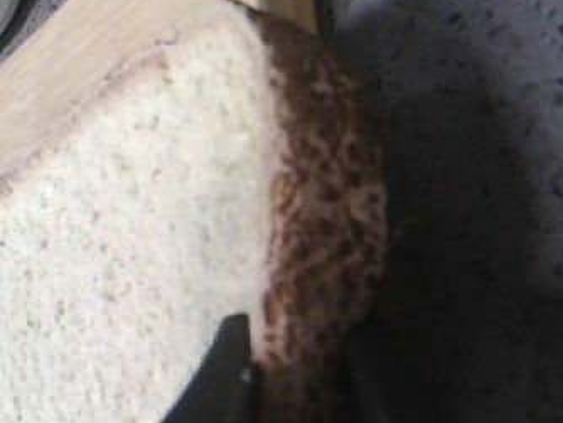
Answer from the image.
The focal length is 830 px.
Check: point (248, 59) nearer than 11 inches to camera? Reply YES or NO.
YES
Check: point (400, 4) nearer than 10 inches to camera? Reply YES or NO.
YES
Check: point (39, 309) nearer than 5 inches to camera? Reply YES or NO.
NO
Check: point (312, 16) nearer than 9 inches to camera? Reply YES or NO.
YES
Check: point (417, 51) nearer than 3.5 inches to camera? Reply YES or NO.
NO
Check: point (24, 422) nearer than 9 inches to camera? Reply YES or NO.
YES
